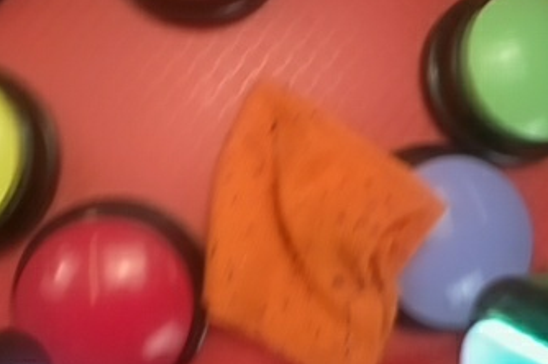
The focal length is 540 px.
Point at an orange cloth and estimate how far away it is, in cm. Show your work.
Position in the image: (322, 218)
Endpoints: (257, 339), (359, 137)
Size in pixels = sqrt((359 - 257)^2 + (339 - 137)^2) = 226 px
Real size: about 9.5 cm
Depth = focal length * real size / size in pixels = 540 * 9.5 / 226 = 22.7 cm
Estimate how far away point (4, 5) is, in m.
0.25
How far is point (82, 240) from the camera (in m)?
0.22
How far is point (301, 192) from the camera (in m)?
0.23
